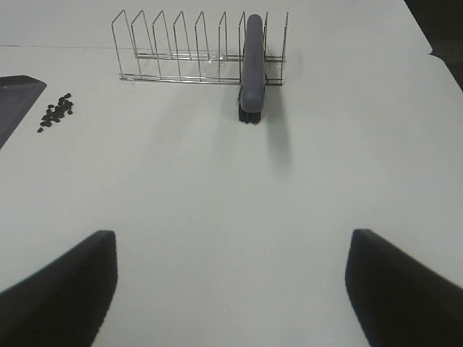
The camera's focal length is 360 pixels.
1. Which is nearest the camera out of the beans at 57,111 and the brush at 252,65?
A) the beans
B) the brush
B
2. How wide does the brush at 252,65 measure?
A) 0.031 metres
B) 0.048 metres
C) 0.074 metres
A
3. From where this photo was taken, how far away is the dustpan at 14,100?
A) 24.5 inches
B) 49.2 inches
A
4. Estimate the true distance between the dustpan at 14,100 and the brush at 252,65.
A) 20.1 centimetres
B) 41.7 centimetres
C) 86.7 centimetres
B
